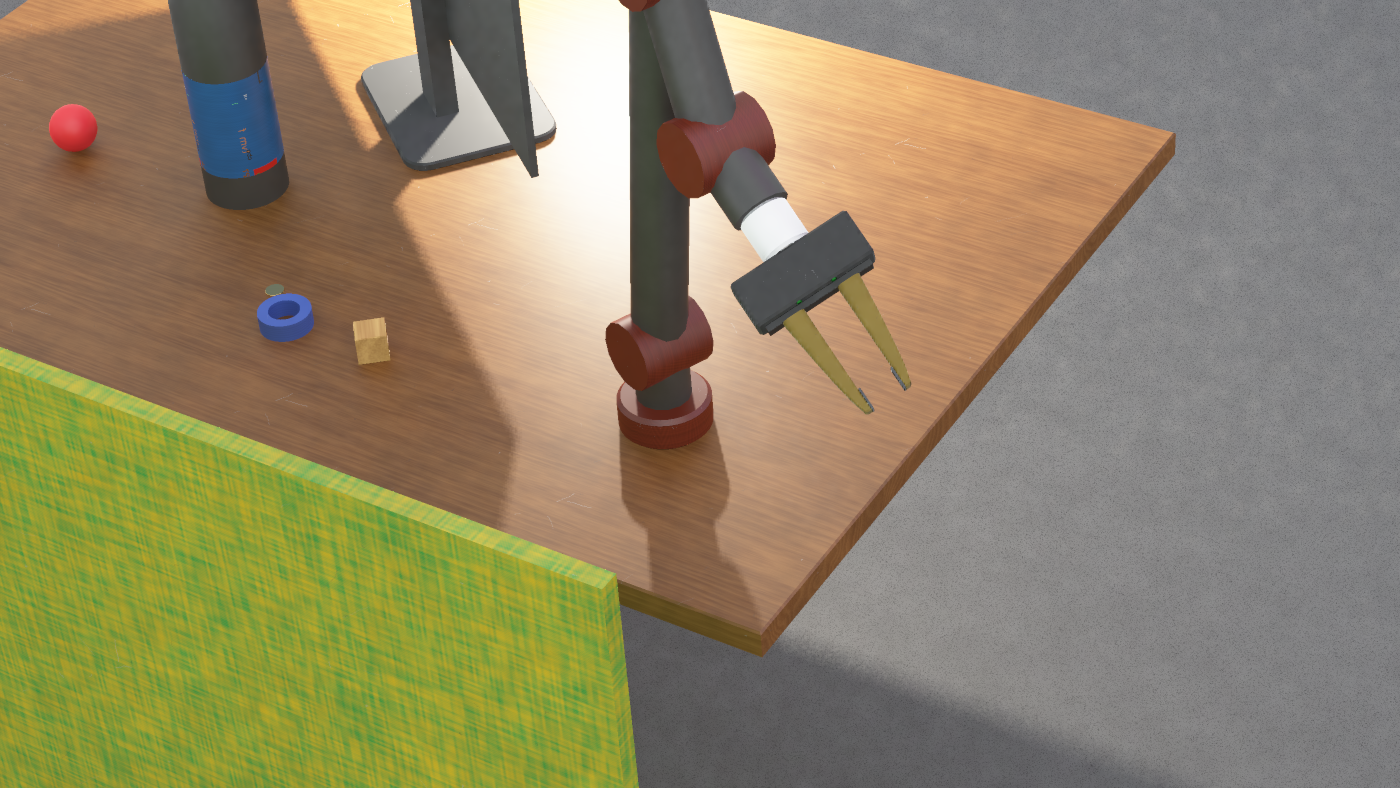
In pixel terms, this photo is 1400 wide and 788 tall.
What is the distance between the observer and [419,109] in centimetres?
318.1

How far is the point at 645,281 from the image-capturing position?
2609 mm

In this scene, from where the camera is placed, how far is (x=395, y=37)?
10.892 ft

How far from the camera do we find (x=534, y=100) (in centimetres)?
318.1

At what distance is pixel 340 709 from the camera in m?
2.501

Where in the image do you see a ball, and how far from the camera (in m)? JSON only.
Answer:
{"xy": [73, 128], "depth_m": 3.140}

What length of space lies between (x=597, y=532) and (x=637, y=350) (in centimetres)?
16.8

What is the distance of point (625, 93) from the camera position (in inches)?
125.95

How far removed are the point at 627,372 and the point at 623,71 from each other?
642 mm

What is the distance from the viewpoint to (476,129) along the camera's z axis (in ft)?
10.311

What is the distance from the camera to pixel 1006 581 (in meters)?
3.675

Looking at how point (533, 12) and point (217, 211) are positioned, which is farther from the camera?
point (533, 12)

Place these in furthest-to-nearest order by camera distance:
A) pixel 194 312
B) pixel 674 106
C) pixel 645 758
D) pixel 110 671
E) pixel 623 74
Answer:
pixel 645 758, pixel 623 74, pixel 194 312, pixel 110 671, pixel 674 106

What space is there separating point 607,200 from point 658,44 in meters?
0.649

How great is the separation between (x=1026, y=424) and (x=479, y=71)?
117.6cm

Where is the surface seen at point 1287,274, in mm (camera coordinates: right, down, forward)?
(828, -168, 4138)

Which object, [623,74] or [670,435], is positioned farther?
[623,74]

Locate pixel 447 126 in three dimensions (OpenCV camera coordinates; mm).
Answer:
(-271, -287, 3151)
